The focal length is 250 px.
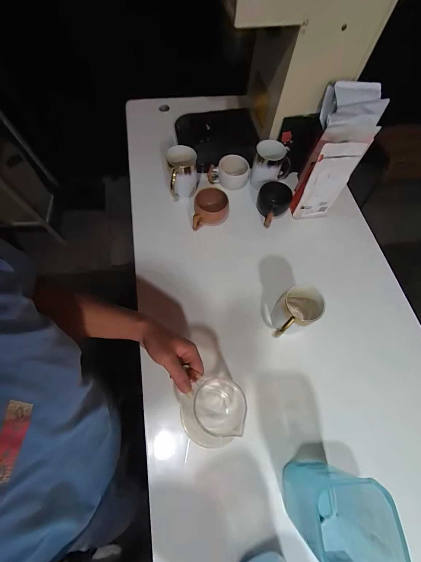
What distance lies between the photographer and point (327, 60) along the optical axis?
0.509 m

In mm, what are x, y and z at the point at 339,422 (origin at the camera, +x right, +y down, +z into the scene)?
(264, 291, 521)

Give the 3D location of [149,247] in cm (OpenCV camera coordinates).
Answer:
(-17.3, -9.5, 71.9)

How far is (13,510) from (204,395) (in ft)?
1.016

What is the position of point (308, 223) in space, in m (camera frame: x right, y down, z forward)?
(0.252, -0.149, 0.655)

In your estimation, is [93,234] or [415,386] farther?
[93,234]

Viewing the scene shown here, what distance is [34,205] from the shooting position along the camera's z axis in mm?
1408

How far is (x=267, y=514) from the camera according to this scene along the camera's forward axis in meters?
0.407

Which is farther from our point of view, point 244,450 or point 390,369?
point 390,369

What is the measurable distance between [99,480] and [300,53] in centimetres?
79.8

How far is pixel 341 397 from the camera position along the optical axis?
534 millimetres

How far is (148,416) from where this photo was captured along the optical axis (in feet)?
1.498

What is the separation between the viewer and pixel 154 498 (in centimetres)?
42.0

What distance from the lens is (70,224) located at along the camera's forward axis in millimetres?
1729

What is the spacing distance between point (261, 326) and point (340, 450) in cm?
25.8

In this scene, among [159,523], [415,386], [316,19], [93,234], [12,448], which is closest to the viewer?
[12,448]

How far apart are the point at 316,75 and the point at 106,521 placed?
0.991 m

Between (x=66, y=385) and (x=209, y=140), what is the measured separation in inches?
25.78

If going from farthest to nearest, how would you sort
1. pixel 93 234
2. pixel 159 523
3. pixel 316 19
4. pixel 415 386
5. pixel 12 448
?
pixel 93 234
pixel 415 386
pixel 316 19
pixel 159 523
pixel 12 448

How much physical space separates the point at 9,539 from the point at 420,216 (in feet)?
8.037

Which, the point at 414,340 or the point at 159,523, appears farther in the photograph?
the point at 414,340

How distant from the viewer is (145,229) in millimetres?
729

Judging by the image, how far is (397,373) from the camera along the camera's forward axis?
0.516 m
